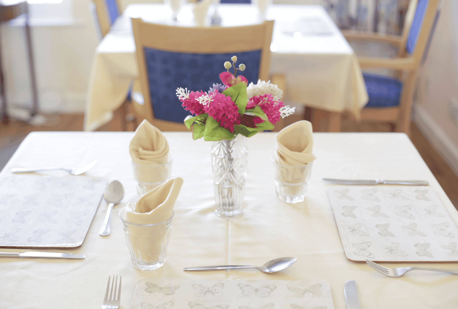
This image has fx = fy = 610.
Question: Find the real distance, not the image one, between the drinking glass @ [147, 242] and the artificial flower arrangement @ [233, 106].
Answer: 25.4 cm

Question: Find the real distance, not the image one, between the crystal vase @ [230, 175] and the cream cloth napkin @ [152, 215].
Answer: 19.0 cm

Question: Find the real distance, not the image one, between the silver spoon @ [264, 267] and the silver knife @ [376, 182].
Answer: 35.0 cm

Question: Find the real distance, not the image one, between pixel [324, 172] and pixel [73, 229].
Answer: 51.5 cm

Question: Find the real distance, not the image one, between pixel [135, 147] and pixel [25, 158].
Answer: 28.4 cm

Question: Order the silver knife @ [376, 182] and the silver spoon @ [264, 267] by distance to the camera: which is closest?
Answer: The silver spoon

